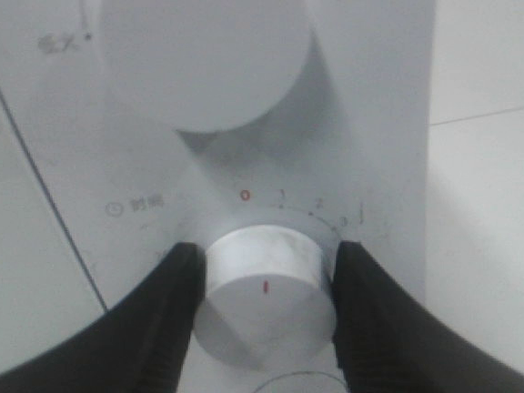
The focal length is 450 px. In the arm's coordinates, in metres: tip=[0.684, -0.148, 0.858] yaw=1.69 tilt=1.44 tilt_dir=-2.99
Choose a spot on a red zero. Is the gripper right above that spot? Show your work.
Red zero: at (244, 196)
Where the gripper would land: (265, 276)
Gap right in the image ≈ -0.001 m
Gap up in the image ≈ 0.002 m
Image right, in the arm's axes = (cos(yaw), sin(yaw)) = (cos(1.69), sin(1.69)) = (-0.119, 0.993)
Image up, in the arm's axes = (-sin(yaw), cos(yaw)) = (-0.993, -0.119)
Move = gap right · image right + gap up · image up = -0.001 · (-0.119, 0.993) + 0.002 · (-0.993, -0.119) = (-0.002, -0.001) m
New position = tip + move = (0.684, -0.148) + (-0.002, -0.001) = (0.682, -0.149) m
Length of the move = √((-0.002)² + (-0.001)²) = 0.002 m
Lined up (within 0.02 m)? 0.002 < 0.02, so yes
